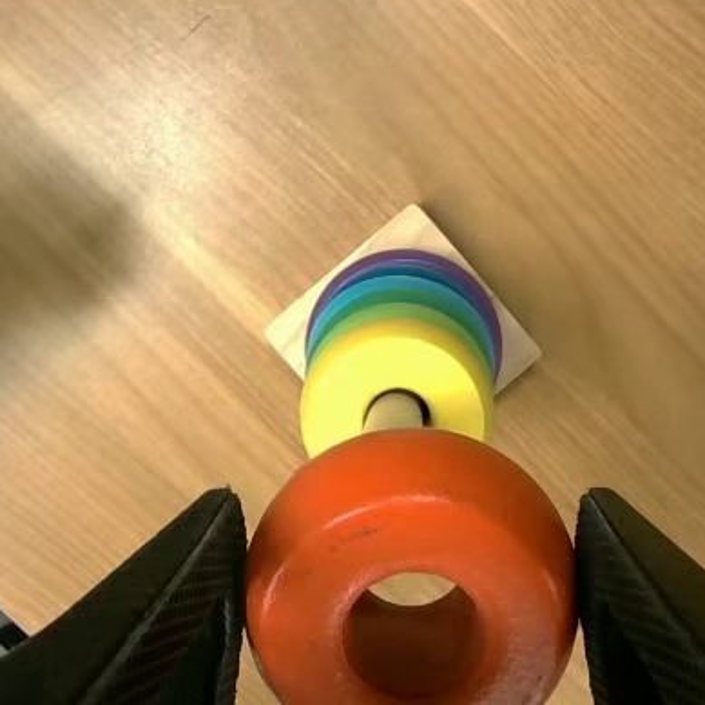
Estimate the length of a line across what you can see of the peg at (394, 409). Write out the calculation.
Actual size ~ 1.3 cm
Edges: (367, 412), (421, 408)
Apparent size = sqrt((421 - 367)**2 + (412 - 408)**2) = 54 px
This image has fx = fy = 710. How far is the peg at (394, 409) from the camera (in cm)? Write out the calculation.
Distance from the camera = focal length * actual size / apparent size = 710 * 1.3 / 54 = 17.1 cm
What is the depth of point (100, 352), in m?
0.311
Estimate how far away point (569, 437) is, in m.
0.316
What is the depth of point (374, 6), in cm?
30.2
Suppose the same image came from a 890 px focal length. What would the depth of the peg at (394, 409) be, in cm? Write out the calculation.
Distance from the camera = focal length * actual size / apparent size = 890 * 1.3 / 54 = 21.4 cm
